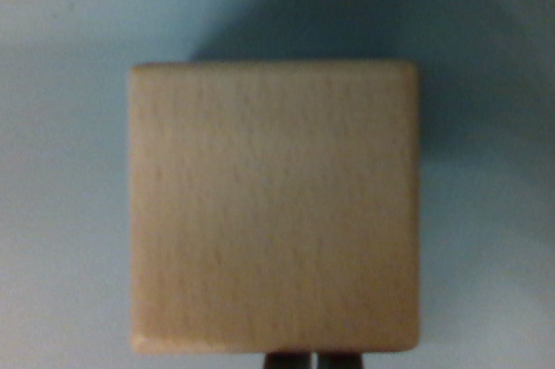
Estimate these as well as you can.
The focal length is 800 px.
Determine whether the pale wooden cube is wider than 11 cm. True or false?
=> false
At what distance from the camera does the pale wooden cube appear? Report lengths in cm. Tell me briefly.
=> Close to 12.3 cm.
